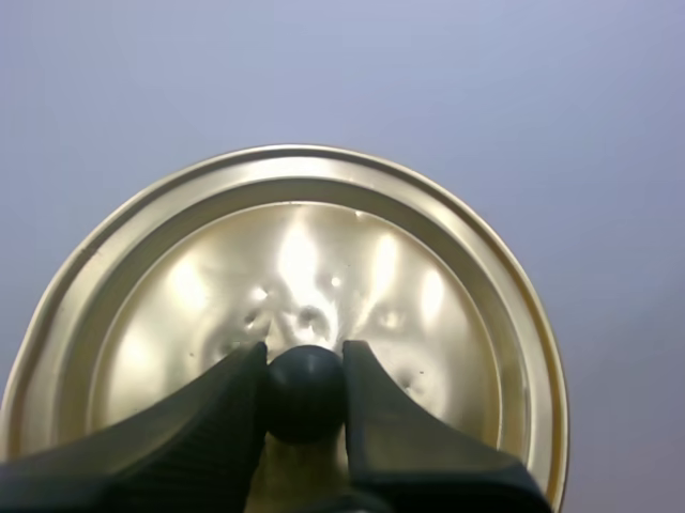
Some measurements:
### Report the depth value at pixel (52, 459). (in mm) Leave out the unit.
61

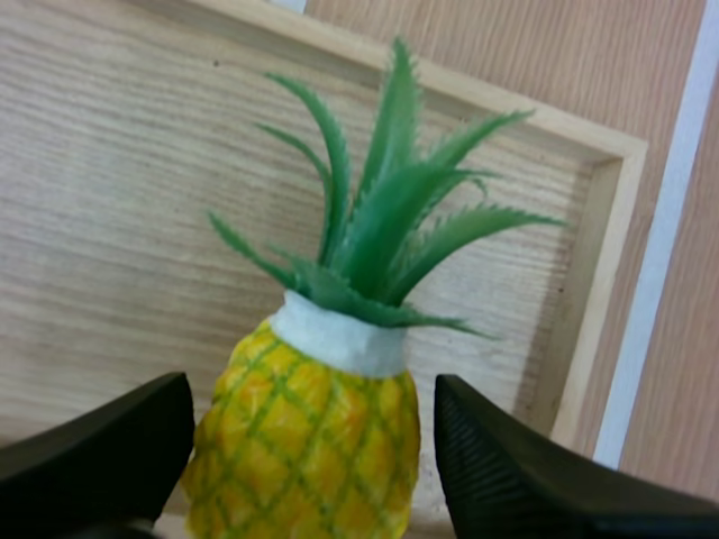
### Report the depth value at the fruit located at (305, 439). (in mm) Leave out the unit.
84

